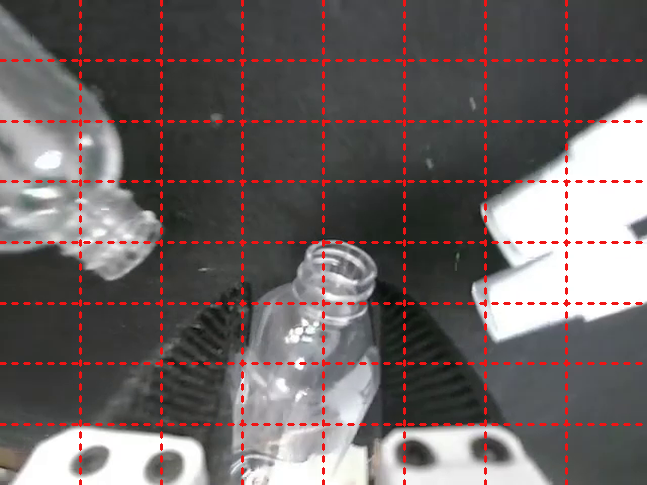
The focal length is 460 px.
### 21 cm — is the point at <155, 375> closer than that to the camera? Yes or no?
Yes.

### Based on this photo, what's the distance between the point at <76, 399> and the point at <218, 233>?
A string stretched from the point at <76, 399> to the point at <218, 233> would measure 10 cm.

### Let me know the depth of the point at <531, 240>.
In this image, the depth of the point at <531, 240> is roughly 12 cm.

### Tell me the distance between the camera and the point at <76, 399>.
The point at <76, 399> is at a depth of 17 cm.

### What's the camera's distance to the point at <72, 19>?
The point at <72, 19> is at a depth of 10 cm.

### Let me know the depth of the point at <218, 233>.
The distance from the camera to the point at <218, 233> is 13 cm.

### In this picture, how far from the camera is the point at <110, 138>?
The distance between the lens and the point at <110, 138> is 11 cm.

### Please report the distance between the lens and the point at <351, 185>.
The point at <351, 185> lies at roughly 12 cm from the camera.

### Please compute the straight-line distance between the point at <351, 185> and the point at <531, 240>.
The straight-line distance between the point at <351, 185> and the point at <531, 240> is 5 cm.

